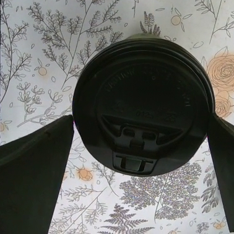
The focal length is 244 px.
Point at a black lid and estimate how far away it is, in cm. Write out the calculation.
Position in the image: (142, 105)
Edges: (120, 173), (164, 40)
Span in the image = √((164 - 120)² + (173 - 40)²) = 140 px
Physical span ≈ 8.8 cm
Depth = focal length · physical span / span in the image = 244 · 8.8 / 140 = 15.3 cm
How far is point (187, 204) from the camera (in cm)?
33.1
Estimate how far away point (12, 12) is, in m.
0.235
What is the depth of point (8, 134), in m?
0.290
